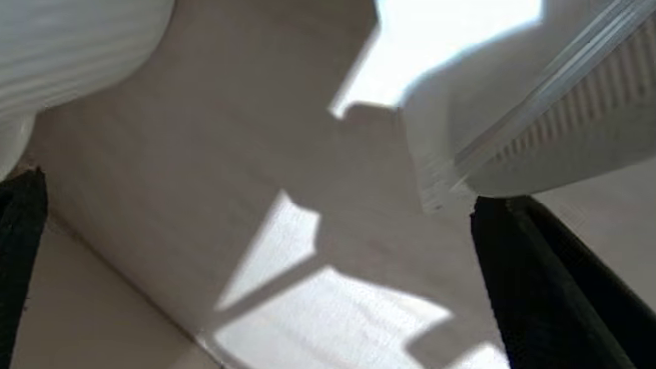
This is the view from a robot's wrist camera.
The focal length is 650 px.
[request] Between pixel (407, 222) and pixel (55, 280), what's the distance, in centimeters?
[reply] 15.0 cm
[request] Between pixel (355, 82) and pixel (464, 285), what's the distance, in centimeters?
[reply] 6.8 cm
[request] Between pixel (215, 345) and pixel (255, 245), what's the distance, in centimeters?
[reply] 5.4 cm
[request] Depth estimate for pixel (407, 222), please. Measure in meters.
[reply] 0.203 m
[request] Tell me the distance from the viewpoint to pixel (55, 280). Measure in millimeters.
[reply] 257 mm
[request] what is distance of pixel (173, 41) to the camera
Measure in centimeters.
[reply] 21.6 cm
